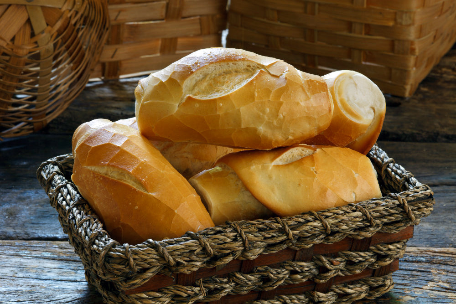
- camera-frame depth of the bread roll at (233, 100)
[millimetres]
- 470 mm
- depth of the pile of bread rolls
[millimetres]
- 486 mm
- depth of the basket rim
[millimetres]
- 440 mm
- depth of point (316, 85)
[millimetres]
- 490 mm
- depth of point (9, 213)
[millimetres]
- 605 mm
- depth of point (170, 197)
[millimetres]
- 460 mm
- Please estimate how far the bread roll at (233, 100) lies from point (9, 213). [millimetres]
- 255 mm
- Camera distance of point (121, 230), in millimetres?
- 459 mm
